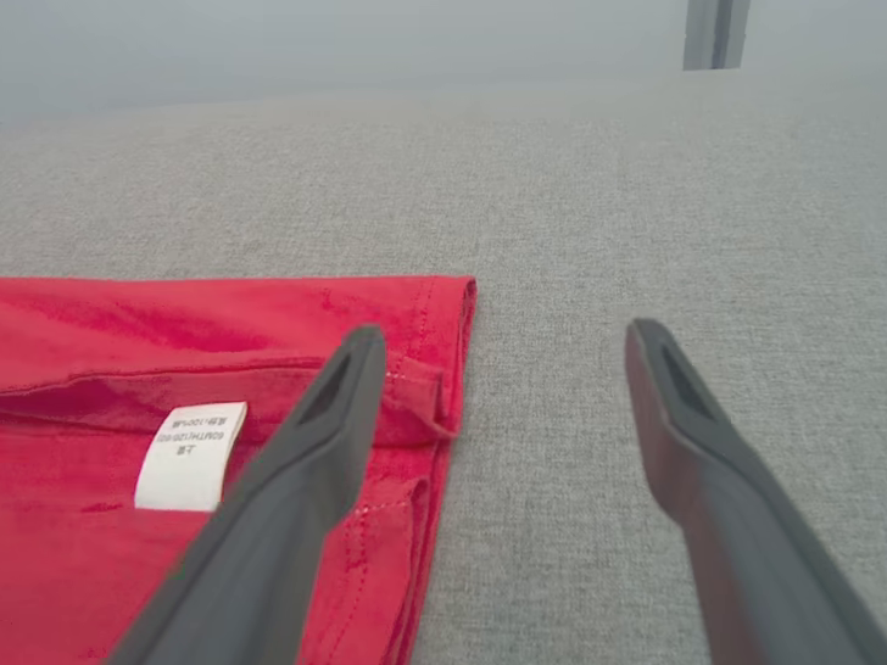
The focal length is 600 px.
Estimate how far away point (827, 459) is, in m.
0.169
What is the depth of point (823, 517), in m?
0.158
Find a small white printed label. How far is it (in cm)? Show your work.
Pixel: (180, 471)
Edges: (173, 509), (204, 405)
Apparent size = √((204 − 173)² + (509 − 405)²) = 109 px
Physical size ≈ 2.9 cm
Distance from the camera = focal length × physical size ÷ apparent size = 600 × 2.9 ÷ 109 = 16.0 cm
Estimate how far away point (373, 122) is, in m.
0.362
